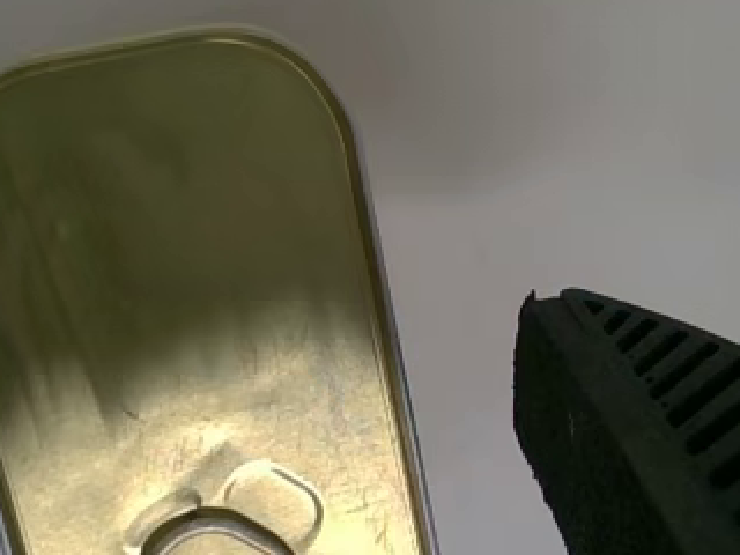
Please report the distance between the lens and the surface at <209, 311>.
That's 11.6cm.
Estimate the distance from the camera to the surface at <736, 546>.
Maybe 7.4cm.
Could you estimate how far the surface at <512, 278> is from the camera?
Around 18.2cm.
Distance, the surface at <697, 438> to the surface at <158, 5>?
Somewhere around 11.3cm.
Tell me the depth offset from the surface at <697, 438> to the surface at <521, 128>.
About 9.0cm.
